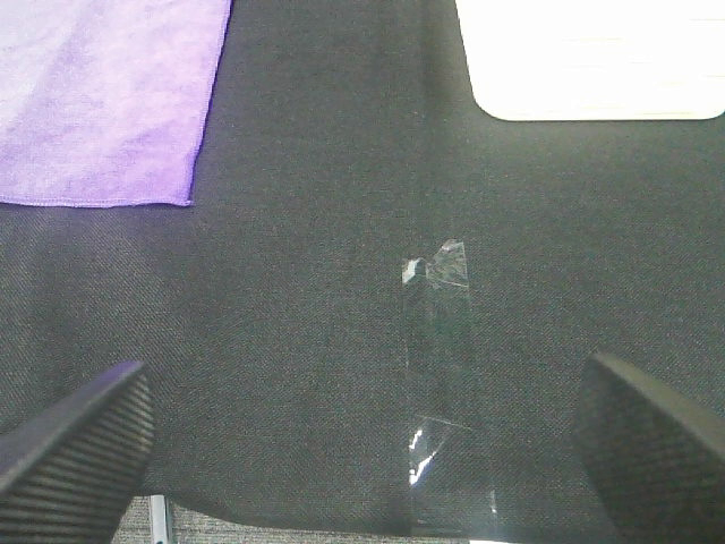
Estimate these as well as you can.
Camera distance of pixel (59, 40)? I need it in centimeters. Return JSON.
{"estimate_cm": 51.3}

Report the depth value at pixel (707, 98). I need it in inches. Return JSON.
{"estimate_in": 18.8}

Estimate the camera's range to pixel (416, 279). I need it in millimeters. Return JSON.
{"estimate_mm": 382}

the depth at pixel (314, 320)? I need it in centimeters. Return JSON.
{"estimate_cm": 36.6}

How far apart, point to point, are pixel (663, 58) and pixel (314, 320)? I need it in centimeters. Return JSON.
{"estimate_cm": 39.2}

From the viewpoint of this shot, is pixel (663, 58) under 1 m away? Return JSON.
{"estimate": true}

